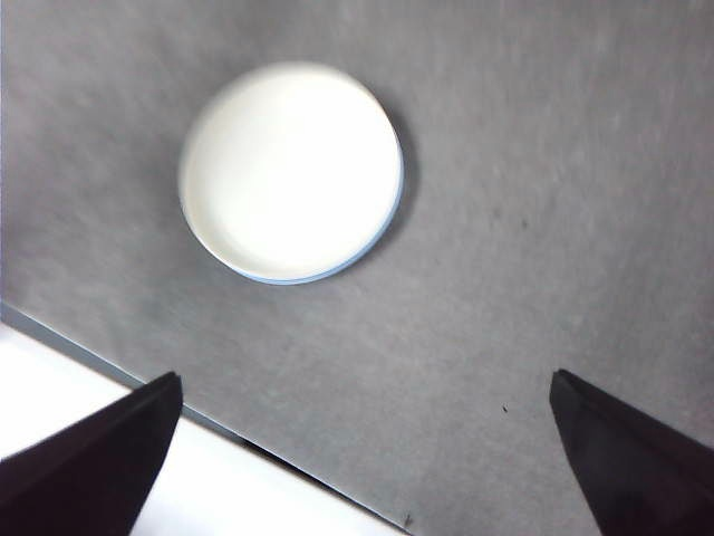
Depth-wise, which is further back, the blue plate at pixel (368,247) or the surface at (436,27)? the surface at (436,27)
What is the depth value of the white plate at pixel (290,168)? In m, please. approximately 0.484 m
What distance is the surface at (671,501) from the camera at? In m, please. approximately 0.081 m
